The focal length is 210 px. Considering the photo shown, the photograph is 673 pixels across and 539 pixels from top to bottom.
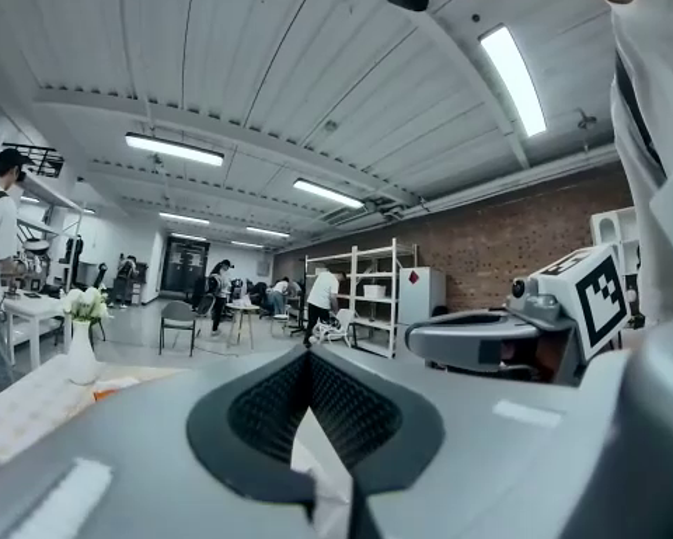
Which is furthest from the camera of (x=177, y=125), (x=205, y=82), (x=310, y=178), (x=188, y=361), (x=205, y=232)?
(x=205, y=232)

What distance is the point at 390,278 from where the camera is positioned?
3986mm

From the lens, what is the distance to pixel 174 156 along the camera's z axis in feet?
7.678

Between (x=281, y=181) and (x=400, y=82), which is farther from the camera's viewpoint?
(x=281, y=181)

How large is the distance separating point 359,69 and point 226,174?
2.730 metres

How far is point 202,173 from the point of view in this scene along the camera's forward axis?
292.8 cm

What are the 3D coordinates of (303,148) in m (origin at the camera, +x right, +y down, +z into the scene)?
(-0.399, -1.571, 2.424)

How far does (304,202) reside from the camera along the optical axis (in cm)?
429.6

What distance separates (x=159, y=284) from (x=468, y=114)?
719.0cm

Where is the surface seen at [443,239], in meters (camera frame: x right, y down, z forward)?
(1.846, -0.480, 3.461)

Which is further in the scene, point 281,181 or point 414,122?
point 281,181

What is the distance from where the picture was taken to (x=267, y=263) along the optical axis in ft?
17.876

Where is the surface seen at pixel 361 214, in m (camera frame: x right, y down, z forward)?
(0.522, -1.140, 4.272)

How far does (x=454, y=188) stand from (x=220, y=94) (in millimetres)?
3782

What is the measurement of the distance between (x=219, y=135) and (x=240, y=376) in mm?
2612

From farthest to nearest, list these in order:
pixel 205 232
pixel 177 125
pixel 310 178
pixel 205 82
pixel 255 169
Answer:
pixel 205 232
pixel 310 178
pixel 255 169
pixel 177 125
pixel 205 82

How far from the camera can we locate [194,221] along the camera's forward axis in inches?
168.61

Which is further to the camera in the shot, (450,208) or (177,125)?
(450,208)

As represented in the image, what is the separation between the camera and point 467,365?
5.52 inches

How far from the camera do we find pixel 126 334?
2449 millimetres

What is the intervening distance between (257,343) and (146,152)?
3809 millimetres

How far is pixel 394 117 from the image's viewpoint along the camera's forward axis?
188.9 centimetres

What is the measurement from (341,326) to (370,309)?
120.7 centimetres
